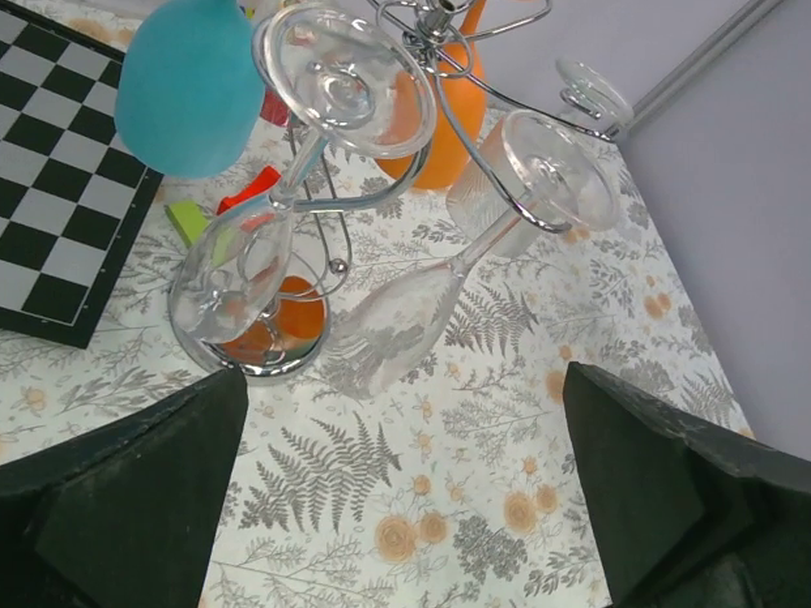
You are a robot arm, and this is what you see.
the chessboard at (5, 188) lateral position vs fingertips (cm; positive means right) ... -32.3
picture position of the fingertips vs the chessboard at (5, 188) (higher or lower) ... lower
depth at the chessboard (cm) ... 44.1
